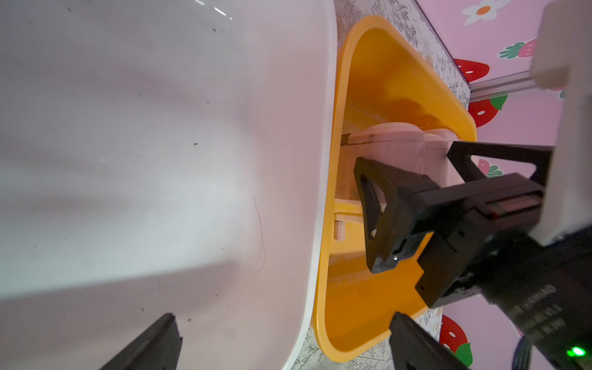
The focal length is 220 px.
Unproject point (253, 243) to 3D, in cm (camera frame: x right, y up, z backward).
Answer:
(-3.7, -4.8, -18.7)

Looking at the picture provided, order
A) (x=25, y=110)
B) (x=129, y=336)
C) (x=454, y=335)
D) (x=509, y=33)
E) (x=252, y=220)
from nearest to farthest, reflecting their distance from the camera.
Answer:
(x=25, y=110) → (x=129, y=336) → (x=252, y=220) → (x=509, y=33) → (x=454, y=335)

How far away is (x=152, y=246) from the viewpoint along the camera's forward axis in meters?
0.14

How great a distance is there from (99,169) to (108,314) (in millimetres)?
82

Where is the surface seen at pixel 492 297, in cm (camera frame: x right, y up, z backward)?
(11.3, -6.1, -12.9)

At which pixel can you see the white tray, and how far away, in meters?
(149, 128), 0.136 meters

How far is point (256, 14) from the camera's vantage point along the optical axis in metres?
0.16

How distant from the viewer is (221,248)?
17.0 centimetres

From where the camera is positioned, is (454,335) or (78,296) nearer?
(78,296)

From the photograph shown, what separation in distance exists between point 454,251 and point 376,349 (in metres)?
0.30

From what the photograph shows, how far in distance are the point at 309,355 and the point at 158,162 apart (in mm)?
245

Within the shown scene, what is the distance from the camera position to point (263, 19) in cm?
16.4

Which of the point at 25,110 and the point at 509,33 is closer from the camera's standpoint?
the point at 25,110

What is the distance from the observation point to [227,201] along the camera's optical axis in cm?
17.1

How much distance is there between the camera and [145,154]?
0.443 ft

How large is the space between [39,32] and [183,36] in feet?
0.22

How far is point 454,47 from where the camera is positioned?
1.593 feet

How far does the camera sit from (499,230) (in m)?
0.11
